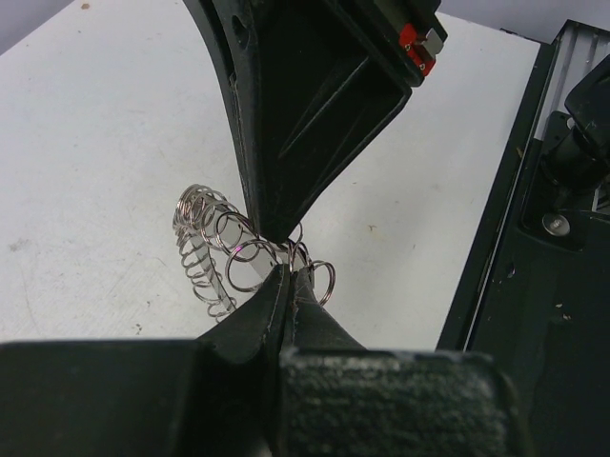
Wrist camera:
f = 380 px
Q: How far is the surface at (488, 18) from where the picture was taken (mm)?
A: about 619 mm
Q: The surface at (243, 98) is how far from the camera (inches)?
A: about 5.1 in
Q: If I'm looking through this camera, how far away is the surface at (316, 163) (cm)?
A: about 14.4 cm
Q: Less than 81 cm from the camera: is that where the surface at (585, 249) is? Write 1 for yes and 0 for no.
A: 1
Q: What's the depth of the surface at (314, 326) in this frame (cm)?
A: about 8.7 cm
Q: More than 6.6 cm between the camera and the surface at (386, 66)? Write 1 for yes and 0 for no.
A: 1
